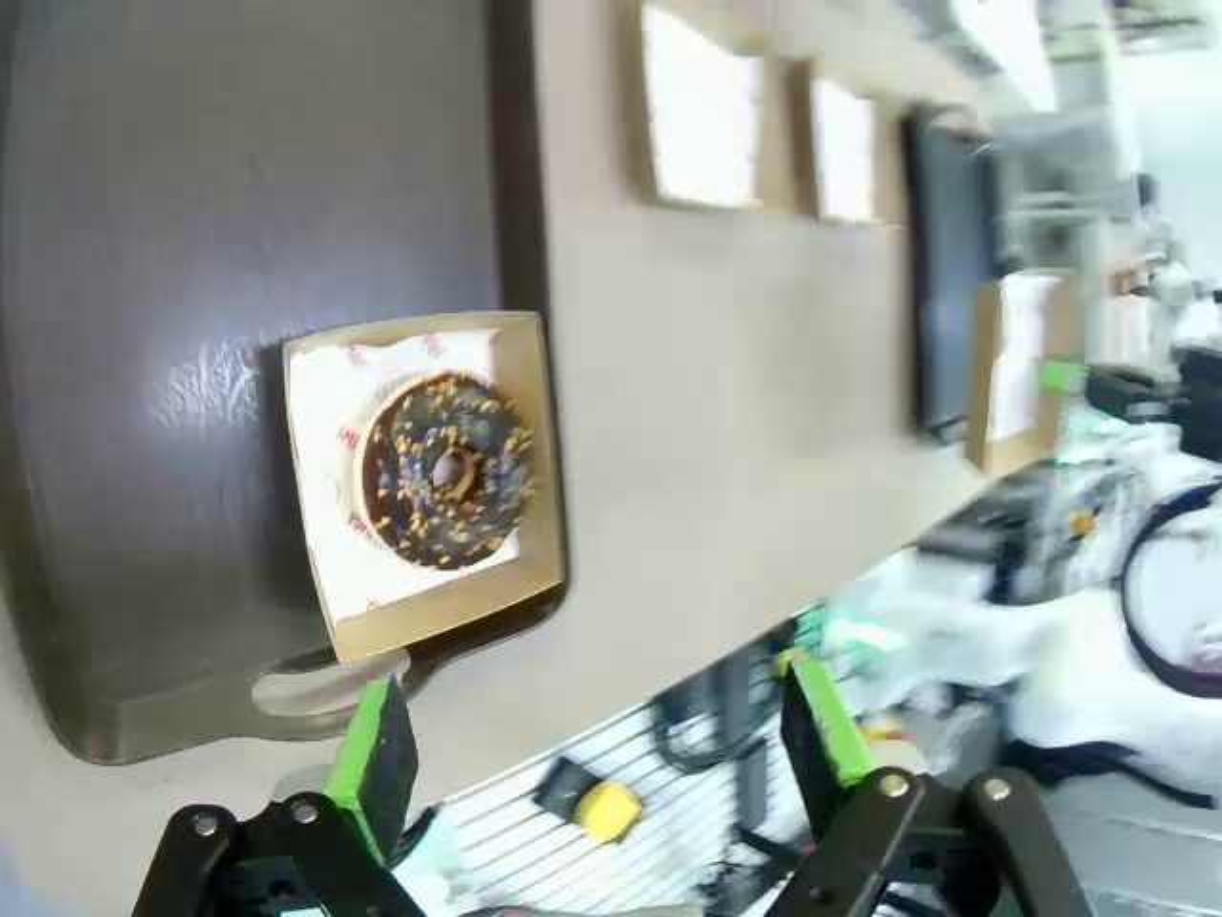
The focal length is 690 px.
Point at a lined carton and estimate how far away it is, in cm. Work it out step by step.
Location: (531, 564)
Opposite edges: (407, 320), (448, 631)
Apparent size = sqrt((448 - 407)^2 + (631 - 320)^2) = 314 px
True size ≈ 15.1 cm
Depth = focal length * true size / apparent size = 690 * 15.1 / 314 = 33.2 cm
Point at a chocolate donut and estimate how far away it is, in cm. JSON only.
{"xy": [447, 472], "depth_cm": 31.3}
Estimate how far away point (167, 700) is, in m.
0.263
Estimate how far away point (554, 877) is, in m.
0.622
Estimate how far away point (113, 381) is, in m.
0.239
